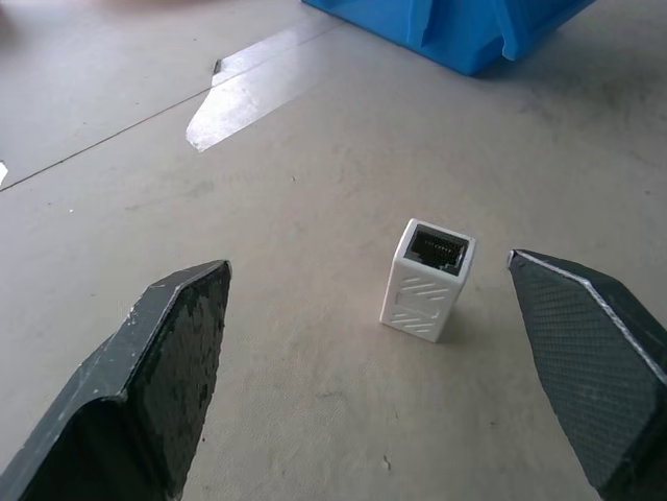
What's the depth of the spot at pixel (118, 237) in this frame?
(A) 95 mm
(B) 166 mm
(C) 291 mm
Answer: (B) 166 mm
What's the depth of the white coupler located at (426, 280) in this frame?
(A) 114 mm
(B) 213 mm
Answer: (A) 114 mm
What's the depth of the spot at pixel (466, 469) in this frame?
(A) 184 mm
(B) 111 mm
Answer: (B) 111 mm
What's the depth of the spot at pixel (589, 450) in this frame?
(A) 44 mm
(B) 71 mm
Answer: (B) 71 mm
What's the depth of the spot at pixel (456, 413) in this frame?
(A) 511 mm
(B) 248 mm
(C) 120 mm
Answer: (C) 120 mm
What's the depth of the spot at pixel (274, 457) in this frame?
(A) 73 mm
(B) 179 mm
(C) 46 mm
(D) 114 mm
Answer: (D) 114 mm
